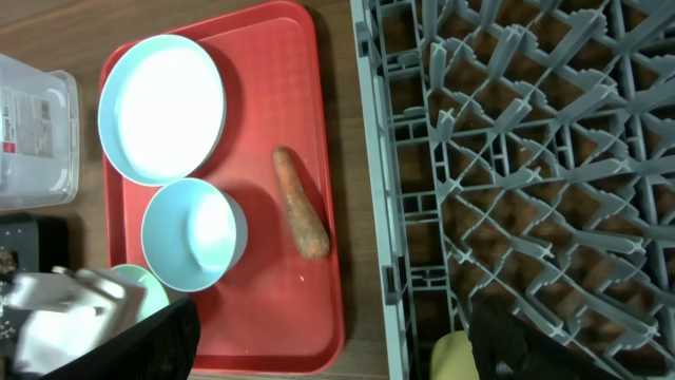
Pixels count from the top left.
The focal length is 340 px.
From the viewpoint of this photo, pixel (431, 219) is 330 millimeters away.
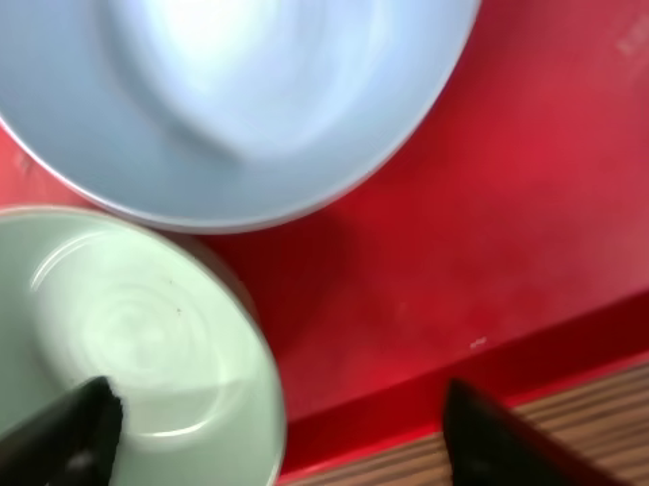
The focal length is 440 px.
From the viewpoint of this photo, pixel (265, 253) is 158 millimeters away.
